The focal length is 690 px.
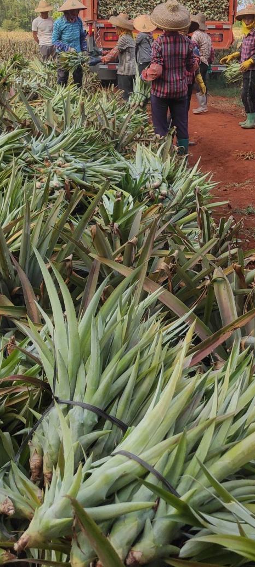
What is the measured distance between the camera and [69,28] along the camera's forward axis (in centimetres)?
1028

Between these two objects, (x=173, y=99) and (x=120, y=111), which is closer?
(x=120, y=111)

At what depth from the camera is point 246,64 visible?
1016cm

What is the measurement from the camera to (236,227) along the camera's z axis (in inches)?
123

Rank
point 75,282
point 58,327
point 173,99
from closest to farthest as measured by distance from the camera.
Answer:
point 58,327 < point 75,282 < point 173,99

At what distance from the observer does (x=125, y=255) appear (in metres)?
2.32

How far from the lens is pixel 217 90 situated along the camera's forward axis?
52.3 ft

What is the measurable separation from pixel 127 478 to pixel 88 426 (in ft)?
0.54

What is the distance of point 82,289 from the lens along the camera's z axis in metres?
2.27

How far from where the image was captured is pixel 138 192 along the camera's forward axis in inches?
140

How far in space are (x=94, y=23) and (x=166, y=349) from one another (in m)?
12.2

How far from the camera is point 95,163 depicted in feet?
12.3

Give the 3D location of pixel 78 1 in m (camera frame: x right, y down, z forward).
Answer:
(-0.75, -4.29, 10.33)

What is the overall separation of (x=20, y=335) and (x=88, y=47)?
11.6 m

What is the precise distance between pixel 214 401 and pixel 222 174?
24.2ft

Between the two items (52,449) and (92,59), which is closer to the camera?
(52,449)

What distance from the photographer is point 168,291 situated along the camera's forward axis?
215cm

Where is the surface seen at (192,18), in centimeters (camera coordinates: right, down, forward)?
(111, -453, 1154)

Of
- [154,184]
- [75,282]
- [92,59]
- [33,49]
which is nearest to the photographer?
[75,282]

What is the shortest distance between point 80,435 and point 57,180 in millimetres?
2220

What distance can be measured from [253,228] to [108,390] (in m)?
5.39

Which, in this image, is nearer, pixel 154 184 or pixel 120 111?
pixel 154 184

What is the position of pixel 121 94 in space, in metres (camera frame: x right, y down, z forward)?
(-0.08, -2.41, 8.68)
